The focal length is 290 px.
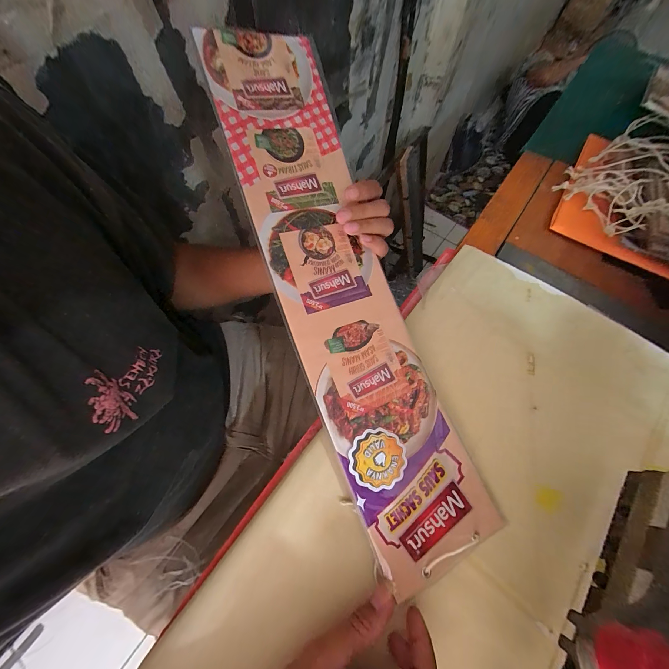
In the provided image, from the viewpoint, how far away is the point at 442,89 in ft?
2.886

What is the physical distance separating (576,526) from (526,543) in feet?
0.171

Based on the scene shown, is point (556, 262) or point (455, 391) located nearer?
point (455, 391)

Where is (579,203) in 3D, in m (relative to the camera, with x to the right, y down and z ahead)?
(0.356, -0.191, 0.414)

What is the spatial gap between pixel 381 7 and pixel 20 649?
1.849 metres

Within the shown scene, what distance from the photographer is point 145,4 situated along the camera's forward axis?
12.72 inches

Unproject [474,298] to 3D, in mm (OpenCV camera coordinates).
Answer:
(178, -45, 362)

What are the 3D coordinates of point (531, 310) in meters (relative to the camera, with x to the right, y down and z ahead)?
(0.244, -0.030, 0.354)

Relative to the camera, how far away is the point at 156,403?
0.285 metres

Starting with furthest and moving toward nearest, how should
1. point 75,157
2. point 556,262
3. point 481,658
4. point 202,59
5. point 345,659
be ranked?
point 556,262
point 75,157
point 202,59
point 481,658
point 345,659

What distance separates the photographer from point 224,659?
0.732ft

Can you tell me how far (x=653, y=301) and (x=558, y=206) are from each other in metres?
0.176

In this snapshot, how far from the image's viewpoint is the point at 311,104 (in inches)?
12.19

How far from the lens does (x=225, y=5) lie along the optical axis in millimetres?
368

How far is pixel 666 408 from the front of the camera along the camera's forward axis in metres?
0.315

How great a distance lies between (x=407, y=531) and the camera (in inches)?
9.84

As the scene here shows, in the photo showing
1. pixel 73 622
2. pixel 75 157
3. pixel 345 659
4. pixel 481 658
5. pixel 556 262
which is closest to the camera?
pixel 345 659

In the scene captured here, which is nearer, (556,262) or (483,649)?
(483,649)

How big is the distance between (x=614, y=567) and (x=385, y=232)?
330mm

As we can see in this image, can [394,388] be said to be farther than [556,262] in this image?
No

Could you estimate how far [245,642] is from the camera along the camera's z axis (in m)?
0.229

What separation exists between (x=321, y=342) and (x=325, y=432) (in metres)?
0.094

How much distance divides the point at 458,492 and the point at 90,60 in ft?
1.933
